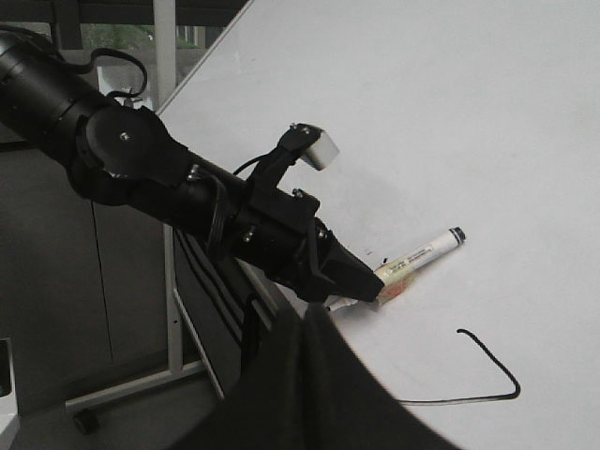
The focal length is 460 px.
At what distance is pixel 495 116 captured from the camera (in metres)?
0.42

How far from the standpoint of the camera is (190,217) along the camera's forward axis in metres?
0.32

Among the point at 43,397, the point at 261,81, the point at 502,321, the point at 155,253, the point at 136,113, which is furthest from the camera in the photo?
the point at 43,397

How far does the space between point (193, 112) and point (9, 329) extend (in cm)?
70.6

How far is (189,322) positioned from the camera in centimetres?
101.8

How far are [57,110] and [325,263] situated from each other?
0.657 feet

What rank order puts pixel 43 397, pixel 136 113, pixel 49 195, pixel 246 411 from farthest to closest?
pixel 43 397 > pixel 49 195 > pixel 136 113 > pixel 246 411

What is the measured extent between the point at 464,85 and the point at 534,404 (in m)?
0.29

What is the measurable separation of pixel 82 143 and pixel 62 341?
1052 millimetres

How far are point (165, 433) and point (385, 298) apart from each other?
1134 mm

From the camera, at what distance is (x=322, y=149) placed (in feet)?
1.05

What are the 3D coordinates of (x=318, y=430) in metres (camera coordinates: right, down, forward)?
(0.002, 0.031, 0.066)

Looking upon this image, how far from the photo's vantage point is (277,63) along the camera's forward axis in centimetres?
69.9

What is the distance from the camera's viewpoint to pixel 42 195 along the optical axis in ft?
2.99

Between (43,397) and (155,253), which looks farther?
(43,397)

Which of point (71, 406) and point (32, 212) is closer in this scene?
point (32, 212)

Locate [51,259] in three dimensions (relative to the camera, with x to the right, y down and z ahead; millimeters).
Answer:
(-550, 96, 1007)

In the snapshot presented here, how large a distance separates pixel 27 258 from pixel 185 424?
0.65 metres

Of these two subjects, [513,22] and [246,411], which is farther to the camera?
[513,22]

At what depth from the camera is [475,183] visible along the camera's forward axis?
0.40m

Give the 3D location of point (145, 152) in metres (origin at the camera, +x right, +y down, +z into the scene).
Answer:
(-0.099, -0.039, 0.289)

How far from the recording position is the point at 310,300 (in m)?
0.31

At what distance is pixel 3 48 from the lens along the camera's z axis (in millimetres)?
270
